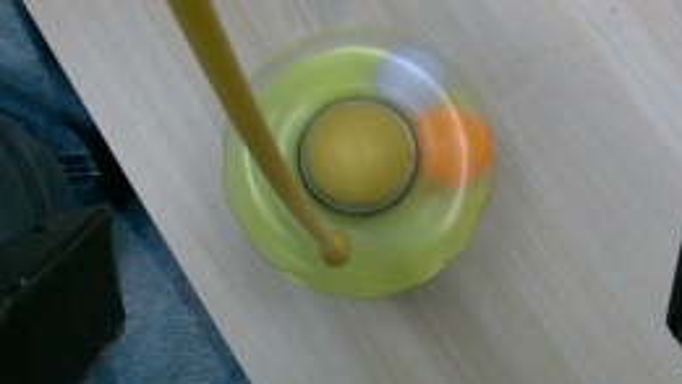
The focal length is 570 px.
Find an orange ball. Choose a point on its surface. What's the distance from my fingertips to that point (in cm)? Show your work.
Where the fingertips would meet: pixel (388, 220), depth ~ 11.2 cm
Orange ball: pixel (453, 131), depth ~ 17.6 cm
Ahead = object depth - fingertip depth = 17.6 - 11.2 = 6.4 cm
Right of the fingertips ~ 2.5 cm
Down from the fingertips ~ -2.4 cm
Straight-line distance = sqrt(ahead**2 + right**2 + down**2) = sqrt(6.4**2 + 2.5**2 + (-2.4)**2) = 7.3 cm
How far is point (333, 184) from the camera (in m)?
0.172
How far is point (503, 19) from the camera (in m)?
0.230
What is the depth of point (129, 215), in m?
0.286
